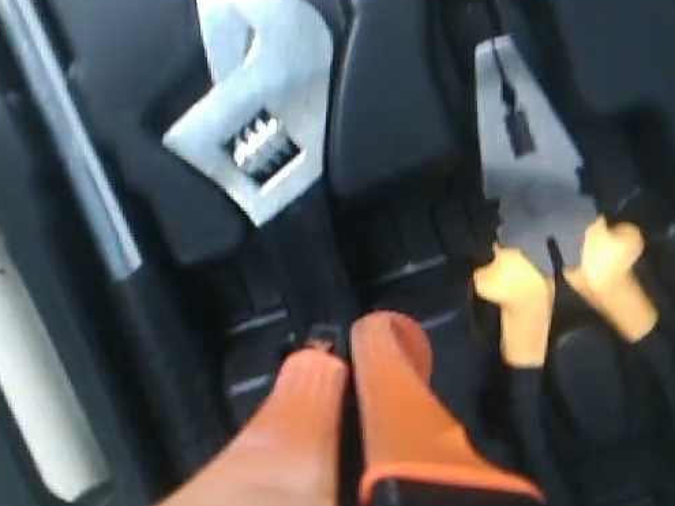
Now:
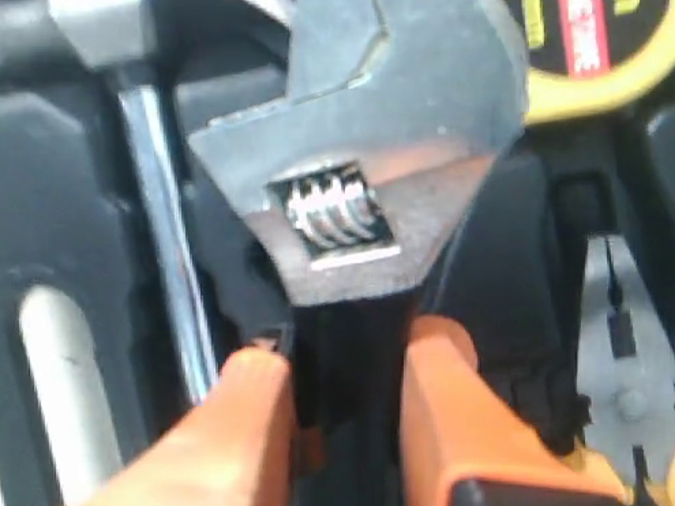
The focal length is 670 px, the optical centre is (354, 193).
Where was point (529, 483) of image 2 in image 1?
on the gripper
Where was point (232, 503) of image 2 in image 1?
on the gripper
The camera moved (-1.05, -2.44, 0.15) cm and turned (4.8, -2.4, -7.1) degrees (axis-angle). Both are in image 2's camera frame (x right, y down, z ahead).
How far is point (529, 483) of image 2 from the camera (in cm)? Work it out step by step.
Same point in image 1: it moves with the camera, so can't triangulate
Depth ≈ 7.0 cm
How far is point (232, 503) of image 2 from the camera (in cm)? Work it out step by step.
Same point in image 1: it moves with the camera, so can't triangulate
Depth ≈ 6.5 cm
